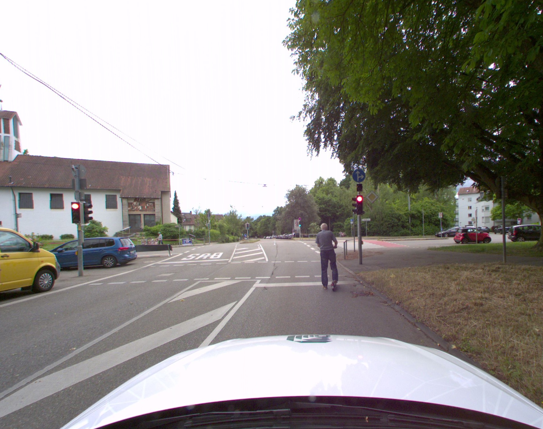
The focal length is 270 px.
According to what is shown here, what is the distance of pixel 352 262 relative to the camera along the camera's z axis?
1265 cm

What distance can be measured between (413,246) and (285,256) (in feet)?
41.5

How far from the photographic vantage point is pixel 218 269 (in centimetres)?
1190

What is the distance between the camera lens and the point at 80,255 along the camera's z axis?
39.9ft

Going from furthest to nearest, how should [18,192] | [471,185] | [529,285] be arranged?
[18,192] > [471,185] > [529,285]

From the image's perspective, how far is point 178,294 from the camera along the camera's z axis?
23.4ft

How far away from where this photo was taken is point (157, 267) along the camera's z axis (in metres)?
14.1

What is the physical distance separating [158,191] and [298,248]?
107ft

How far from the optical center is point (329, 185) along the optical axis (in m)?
69.7

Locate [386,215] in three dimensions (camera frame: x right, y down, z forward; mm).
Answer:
(18363, 101, 40602)

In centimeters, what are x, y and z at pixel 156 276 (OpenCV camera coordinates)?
(-430, 238, 1078)

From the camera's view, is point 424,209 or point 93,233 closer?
point 93,233

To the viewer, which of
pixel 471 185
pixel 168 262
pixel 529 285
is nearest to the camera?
pixel 529 285

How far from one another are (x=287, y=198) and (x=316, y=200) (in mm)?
10787

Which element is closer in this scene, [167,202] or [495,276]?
[495,276]

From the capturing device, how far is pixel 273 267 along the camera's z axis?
12.0 meters

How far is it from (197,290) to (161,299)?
40.4 inches

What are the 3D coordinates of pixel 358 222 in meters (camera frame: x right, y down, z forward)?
(12.84, 1.23, 37.77)

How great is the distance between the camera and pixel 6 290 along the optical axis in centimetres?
768

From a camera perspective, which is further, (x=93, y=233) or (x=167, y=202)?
(x=167, y=202)

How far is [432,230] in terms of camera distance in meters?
39.4

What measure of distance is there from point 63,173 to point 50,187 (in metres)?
4.31

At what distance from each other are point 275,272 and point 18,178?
48714 millimetres
